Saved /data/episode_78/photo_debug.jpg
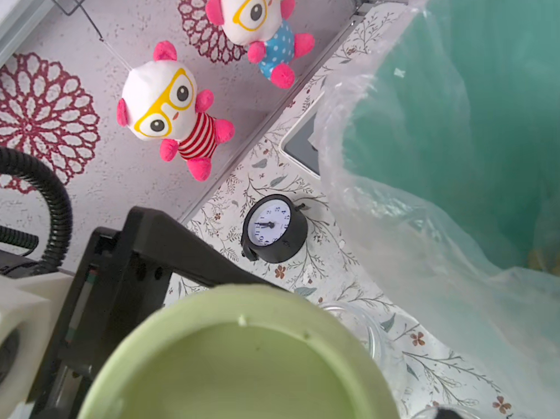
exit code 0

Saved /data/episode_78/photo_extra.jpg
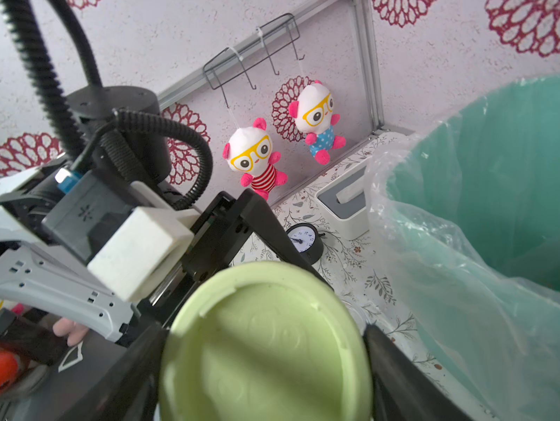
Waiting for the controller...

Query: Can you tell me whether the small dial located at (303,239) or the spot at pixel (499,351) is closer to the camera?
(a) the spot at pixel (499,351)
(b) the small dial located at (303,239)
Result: (a)
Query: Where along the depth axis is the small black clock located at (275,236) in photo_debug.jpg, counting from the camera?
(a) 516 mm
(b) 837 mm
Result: (a)
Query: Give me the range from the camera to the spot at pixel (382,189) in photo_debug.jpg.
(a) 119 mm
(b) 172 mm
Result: (b)
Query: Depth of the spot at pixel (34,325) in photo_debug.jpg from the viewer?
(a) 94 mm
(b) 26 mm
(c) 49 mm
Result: (a)
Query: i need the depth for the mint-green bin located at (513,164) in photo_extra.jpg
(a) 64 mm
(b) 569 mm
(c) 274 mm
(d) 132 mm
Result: (c)
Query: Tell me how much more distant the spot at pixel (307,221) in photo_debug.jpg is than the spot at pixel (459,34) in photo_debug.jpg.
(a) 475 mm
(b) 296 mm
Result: (b)
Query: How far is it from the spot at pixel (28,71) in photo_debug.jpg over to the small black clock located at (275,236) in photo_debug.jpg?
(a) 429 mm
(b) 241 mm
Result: (a)
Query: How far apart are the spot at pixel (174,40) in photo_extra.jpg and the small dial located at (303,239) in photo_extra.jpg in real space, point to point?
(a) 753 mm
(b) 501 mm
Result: (b)
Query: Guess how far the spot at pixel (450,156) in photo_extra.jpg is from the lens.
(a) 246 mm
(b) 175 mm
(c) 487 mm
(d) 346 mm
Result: (a)
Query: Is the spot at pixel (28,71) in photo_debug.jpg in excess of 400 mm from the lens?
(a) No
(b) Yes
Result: (b)
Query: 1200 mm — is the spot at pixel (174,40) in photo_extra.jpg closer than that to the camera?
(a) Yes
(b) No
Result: (a)
